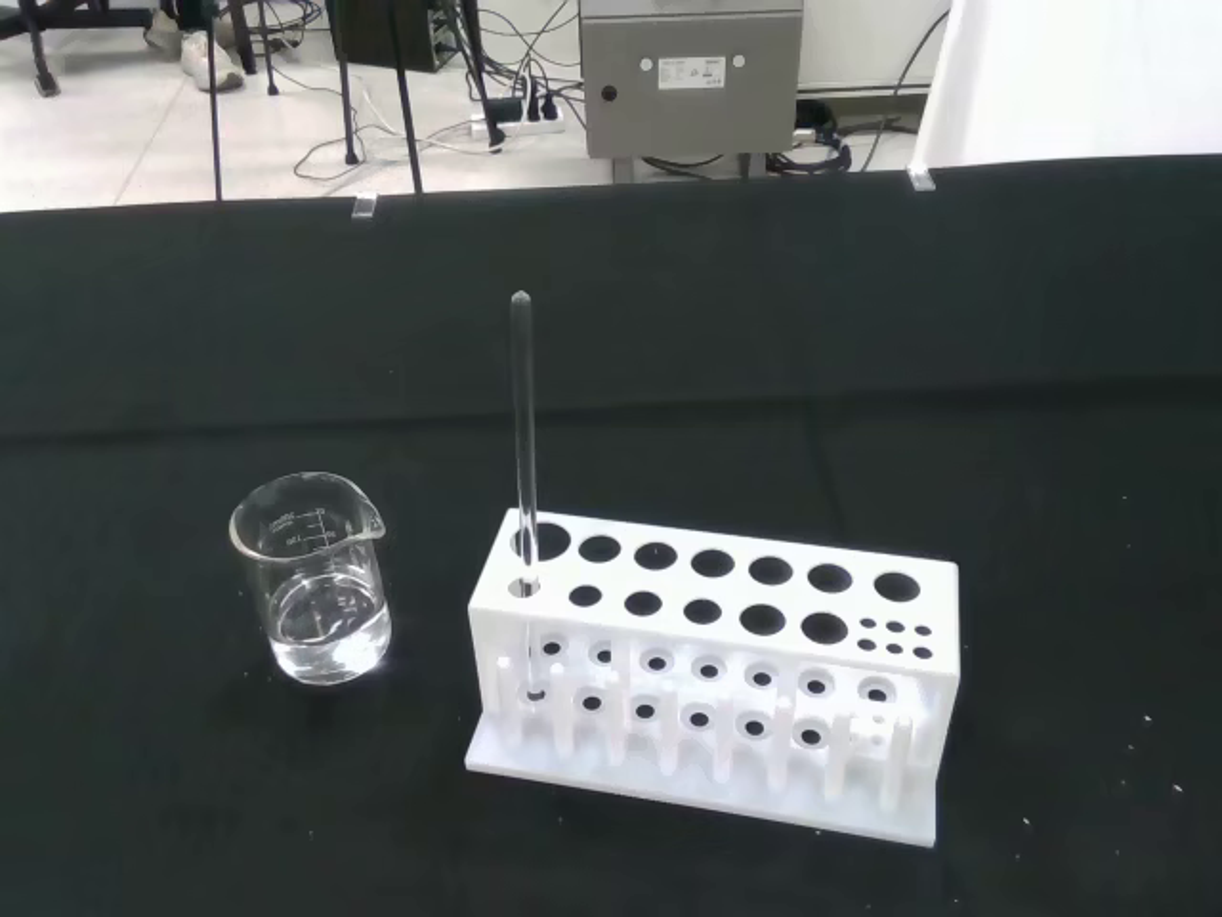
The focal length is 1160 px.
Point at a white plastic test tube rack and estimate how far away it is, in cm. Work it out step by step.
Pixel: (749, 677)
Opposite edges: (471, 634), (951, 706)
Apparent size = √((951 − 471)² + (706 − 634)²) = 485 px
Actual size ≈ 22.6 cm
Distance = focal length × actual size ÷ apparent size = 1160 × 22.6 ÷ 485 = 54.1 cm
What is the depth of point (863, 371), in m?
0.830
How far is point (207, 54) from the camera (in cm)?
305.1
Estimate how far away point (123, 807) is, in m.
0.577
